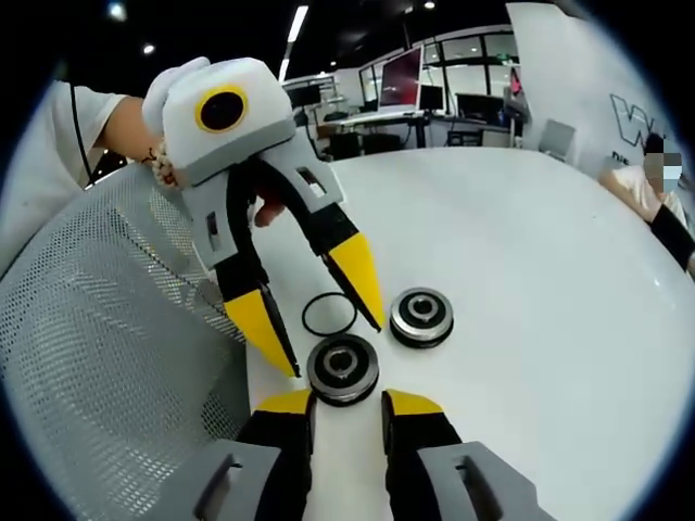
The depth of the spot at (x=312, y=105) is 291.5 centimeters.
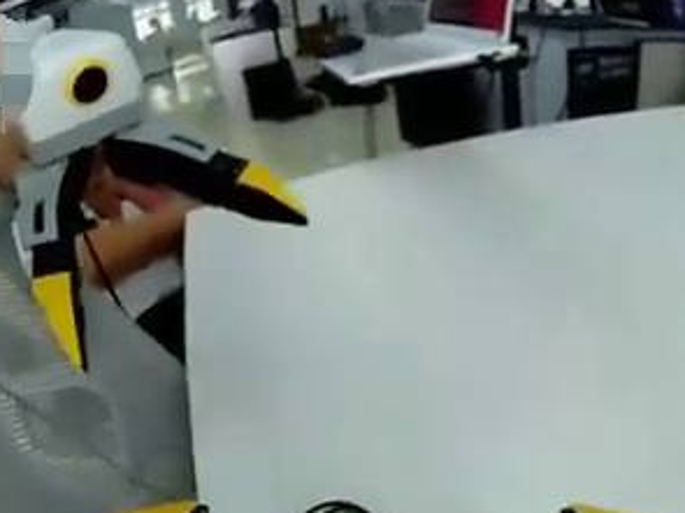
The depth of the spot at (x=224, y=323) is 38.8 centimeters.
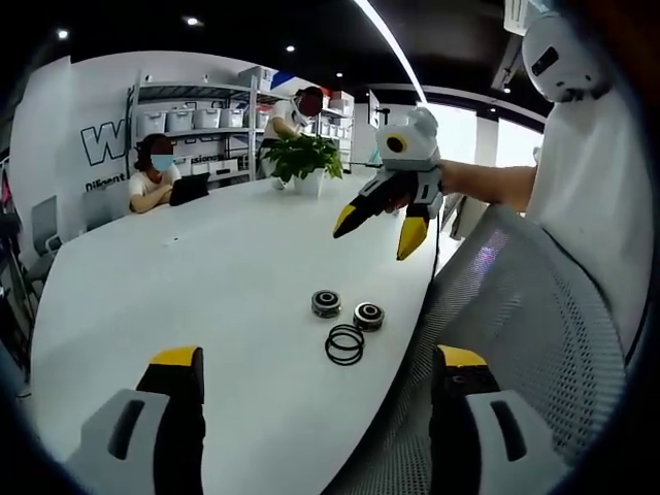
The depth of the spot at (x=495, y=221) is 26.8 centimeters.
